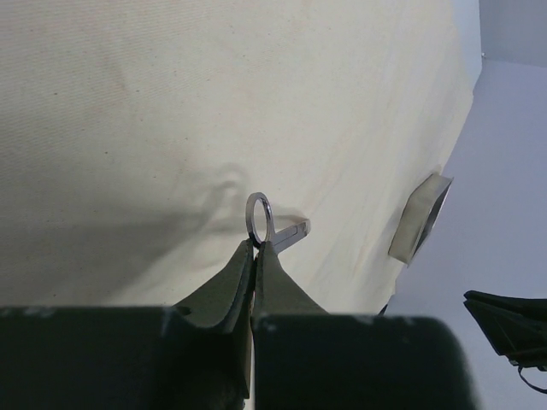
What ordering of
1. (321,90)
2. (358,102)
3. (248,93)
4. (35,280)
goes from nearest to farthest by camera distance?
1. (35,280)
2. (248,93)
3. (321,90)
4. (358,102)

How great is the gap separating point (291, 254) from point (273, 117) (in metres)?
0.122

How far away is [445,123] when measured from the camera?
62.4cm

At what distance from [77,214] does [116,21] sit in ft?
0.190

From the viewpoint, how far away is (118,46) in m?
0.095

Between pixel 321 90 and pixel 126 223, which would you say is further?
pixel 321 90

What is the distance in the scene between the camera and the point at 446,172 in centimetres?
92.0

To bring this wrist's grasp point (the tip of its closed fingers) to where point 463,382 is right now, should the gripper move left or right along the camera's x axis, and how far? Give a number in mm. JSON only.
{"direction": "right", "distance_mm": 22}

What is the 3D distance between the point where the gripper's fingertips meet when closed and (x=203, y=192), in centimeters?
3.5

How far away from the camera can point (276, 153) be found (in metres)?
0.186

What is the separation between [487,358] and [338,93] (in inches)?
40.35

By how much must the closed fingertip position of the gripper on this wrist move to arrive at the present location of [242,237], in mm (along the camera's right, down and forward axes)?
(-12, -1, 42)

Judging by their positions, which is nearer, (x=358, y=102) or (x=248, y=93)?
(x=248, y=93)

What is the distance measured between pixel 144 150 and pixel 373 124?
0.235 metres

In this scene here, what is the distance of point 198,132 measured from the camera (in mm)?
133

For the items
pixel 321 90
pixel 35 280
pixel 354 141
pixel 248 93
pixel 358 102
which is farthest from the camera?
pixel 354 141

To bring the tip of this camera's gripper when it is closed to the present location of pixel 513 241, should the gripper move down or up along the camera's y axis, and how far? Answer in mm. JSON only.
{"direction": "down", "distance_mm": 67}

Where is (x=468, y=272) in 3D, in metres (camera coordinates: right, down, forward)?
(0.546, 0.175, 0.924)

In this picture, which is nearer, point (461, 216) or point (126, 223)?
point (126, 223)

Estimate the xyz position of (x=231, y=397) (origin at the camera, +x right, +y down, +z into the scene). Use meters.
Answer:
(-0.008, 0.039, 0.070)

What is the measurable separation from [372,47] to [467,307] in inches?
15.48

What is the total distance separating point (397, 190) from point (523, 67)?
59.7cm

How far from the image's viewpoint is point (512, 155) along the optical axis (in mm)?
837

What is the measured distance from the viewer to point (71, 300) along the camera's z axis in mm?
115

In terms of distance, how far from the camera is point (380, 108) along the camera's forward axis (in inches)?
11.72

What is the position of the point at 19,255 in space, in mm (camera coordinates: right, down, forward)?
(-72, 13, 95)

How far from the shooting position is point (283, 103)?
173mm
